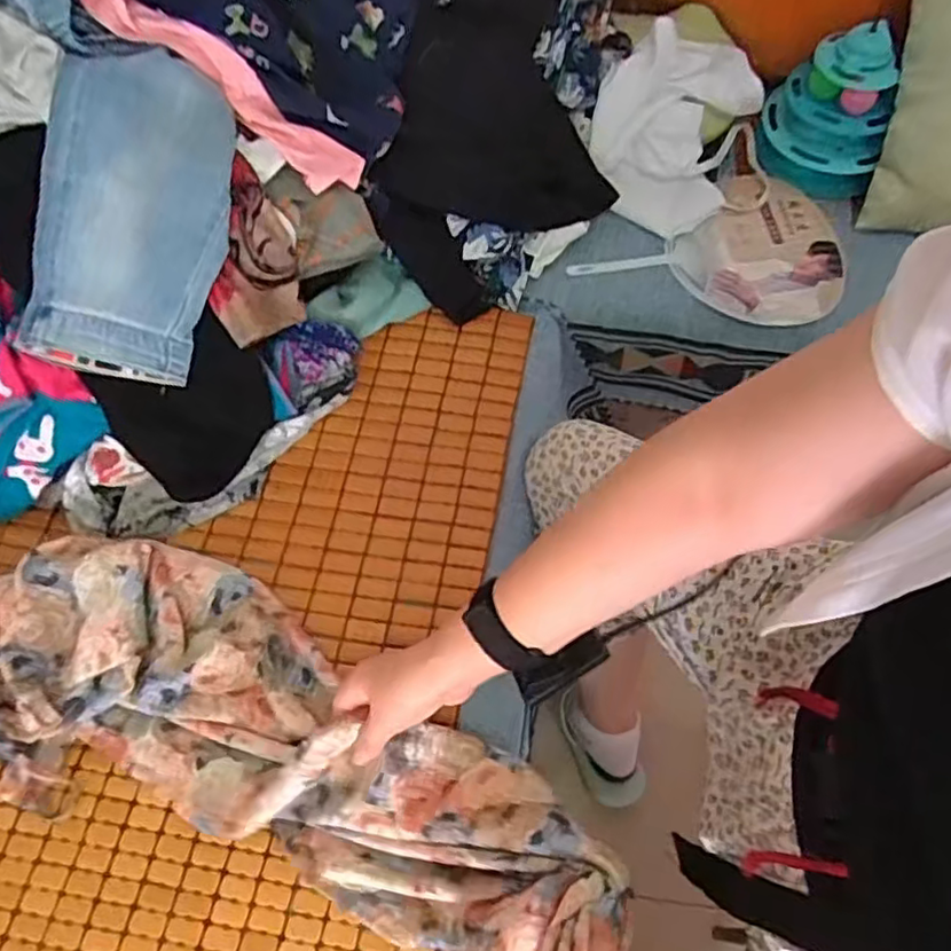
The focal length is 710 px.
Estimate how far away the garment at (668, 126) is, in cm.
90.0
